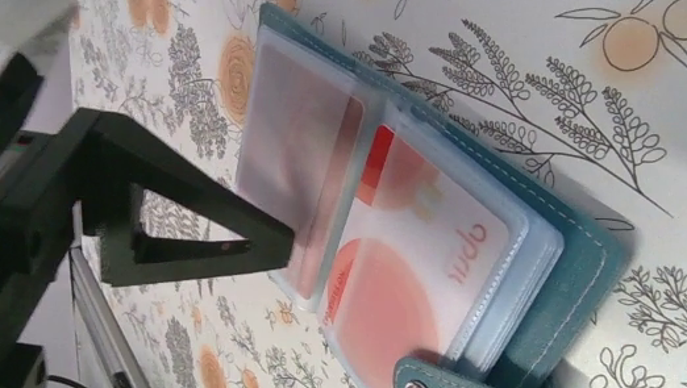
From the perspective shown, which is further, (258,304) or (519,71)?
(258,304)

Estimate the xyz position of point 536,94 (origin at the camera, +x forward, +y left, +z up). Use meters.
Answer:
(0.143, -0.046, 0.024)

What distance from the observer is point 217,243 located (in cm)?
20.9

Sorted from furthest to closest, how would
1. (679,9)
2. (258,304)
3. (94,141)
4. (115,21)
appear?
(115,21) → (258,304) → (94,141) → (679,9)

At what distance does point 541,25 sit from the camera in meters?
0.139

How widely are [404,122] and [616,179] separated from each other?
57 millimetres

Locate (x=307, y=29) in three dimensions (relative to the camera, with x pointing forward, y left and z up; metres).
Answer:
(0.209, 0.014, 0.060)

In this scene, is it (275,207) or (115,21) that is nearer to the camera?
(275,207)

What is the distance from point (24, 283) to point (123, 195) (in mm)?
47

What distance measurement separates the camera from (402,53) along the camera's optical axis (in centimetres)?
17.7

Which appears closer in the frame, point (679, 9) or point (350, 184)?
point (679, 9)

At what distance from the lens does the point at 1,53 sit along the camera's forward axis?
0.093 metres

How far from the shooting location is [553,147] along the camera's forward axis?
14.1 cm

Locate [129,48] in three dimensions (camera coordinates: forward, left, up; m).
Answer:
(0.386, 0.149, 0.102)

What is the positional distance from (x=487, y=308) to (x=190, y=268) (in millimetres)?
113

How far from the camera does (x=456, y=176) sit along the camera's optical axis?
149mm

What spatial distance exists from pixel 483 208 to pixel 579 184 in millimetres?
22

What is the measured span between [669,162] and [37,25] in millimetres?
129

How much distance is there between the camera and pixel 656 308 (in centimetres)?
12.7

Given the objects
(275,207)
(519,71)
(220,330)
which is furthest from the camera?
(220,330)

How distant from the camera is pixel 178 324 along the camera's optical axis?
39.2cm

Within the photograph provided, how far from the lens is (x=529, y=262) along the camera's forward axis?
137 mm

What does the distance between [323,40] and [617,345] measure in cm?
13.3
